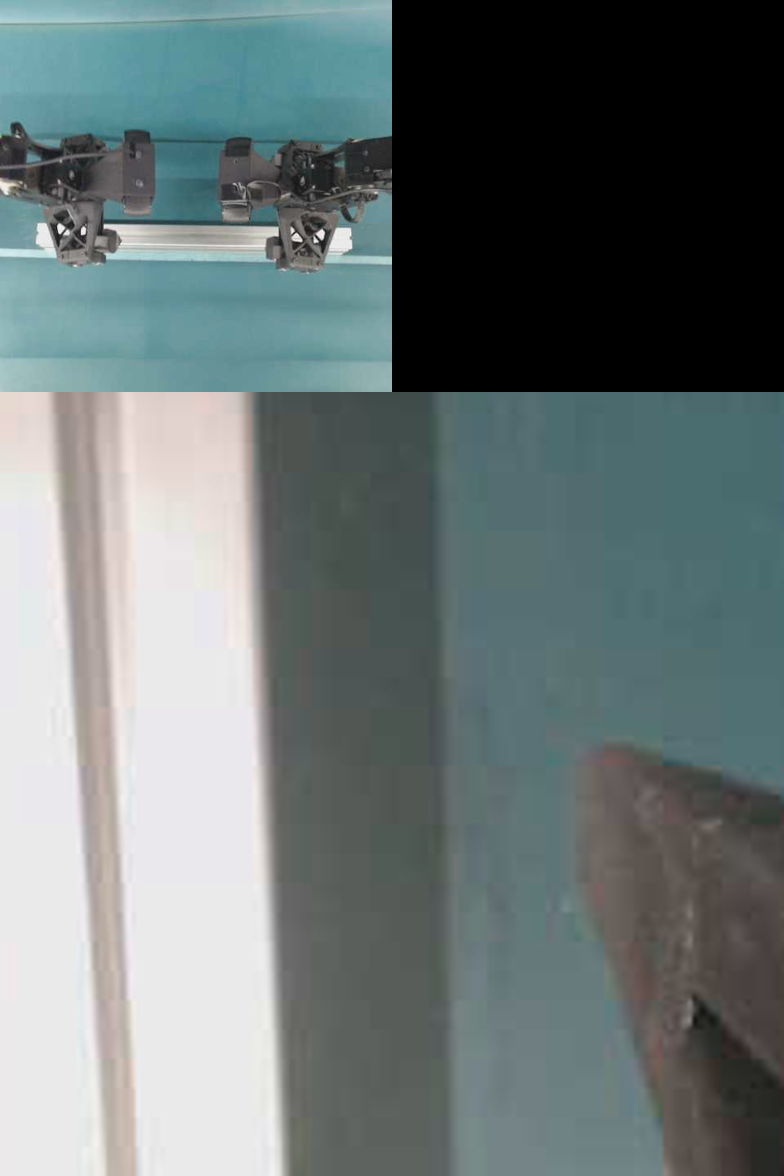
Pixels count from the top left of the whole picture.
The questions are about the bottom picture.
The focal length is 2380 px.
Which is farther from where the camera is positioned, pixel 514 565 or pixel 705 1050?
pixel 514 565

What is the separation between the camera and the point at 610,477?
269mm

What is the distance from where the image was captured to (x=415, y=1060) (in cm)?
29.2

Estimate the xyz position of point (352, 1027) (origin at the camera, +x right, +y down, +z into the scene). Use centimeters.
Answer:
(-0.5, 2.9, 29.0)

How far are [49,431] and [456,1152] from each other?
11.8cm

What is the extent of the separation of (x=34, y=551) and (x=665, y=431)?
81 millimetres

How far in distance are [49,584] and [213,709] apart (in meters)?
0.02

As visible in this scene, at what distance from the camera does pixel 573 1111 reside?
0.29m

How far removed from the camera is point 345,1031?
0.29 m

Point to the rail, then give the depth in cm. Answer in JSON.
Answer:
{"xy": [83, 690], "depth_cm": 22.6}

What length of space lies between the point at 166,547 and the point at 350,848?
0.07 m

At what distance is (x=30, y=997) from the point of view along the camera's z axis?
0.780 ft

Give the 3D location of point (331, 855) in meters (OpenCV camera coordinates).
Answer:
(-0.007, 0.008, 0.282)

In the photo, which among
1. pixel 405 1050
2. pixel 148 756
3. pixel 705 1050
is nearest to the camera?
pixel 705 1050

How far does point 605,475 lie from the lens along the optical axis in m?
0.27

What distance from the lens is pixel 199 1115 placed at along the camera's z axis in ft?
0.82

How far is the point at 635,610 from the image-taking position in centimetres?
27.4
